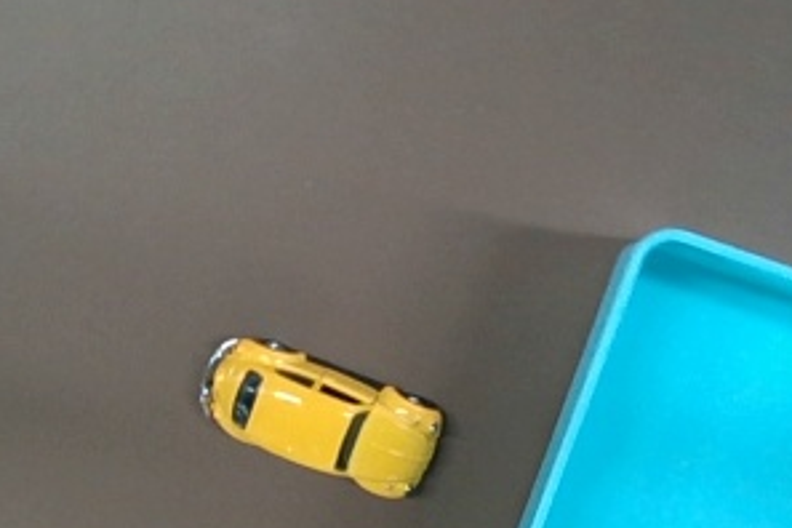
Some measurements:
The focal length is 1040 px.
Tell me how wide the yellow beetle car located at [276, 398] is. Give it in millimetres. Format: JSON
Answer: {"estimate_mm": 44}
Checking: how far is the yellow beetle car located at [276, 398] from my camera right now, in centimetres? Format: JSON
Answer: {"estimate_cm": 45}
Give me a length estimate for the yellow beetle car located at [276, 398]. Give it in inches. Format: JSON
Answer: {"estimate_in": 4}
